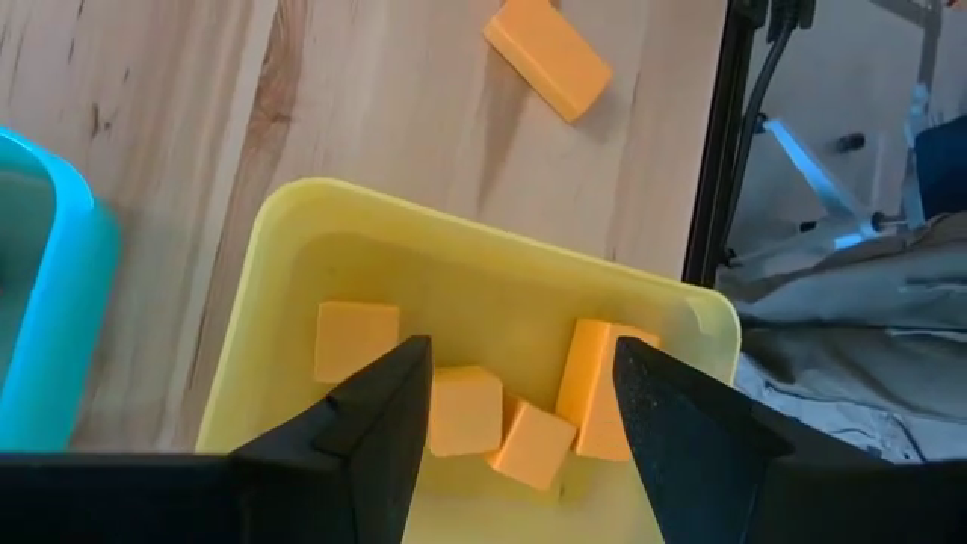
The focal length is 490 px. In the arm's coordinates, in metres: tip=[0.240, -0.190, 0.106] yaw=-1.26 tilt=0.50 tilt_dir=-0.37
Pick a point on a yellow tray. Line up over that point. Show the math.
Yellow tray: at (491, 292)
Spot straight below the gripper: (423, 325)
Error right in the image ≈ 0.033 m
Error up in the image ≈ 0.016 m
Image right, in the arm's axes = (cos(yaw), sin(yaw)) = (cos(-1.26), sin(-1.26)) = (0.306, -0.952)
Image up, in the arm's axes = (-sin(yaw), cos(yaw)) = (0.952, 0.306)
Move = error right * image right + error up * image up = 0.033 * (0.306, -0.952) + 0.016 * (0.952, 0.306) = (0.025, -0.027) m
New position = tip + move = (0.240, -0.190) + (0.025, -0.027) = (0.265, -0.217) m
Distance to move = sqrt(0.025^2 + (-0.027)^2) = 0.037 m
Lined up before moving (within 0.02 m)? 0.037 >= 0.02, so no
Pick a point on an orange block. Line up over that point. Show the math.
Orange block: at (469, 387)
Spot straight below the gripper: (423, 325)
Error right in the image ≈ 0.014 m
Error up in the image ≈ -0.025 m
Image right, in the arm's axes = (cos(yaw), sin(yaw)) = (cos(-1.26), sin(-1.26)) = (0.306, -0.952)
Image up, in the arm's axes = (-sin(yaw), cos(yaw)) = (0.952, 0.306)
Move = error right * image right + error up * image up = 0.014 * (0.306, -0.952) + (-0.025) * (0.952, 0.306) = (-0.020, -0.021) m
New position = tip + move = (0.240, -0.190) + (-0.020, -0.021) = (0.220, -0.211) m
Distance to move = sqrt((-0.020)^2 + (-0.021)^2) = 0.029 m
Lined up before moving (within 0.02 m)? 0.029 >= 0.02, so no
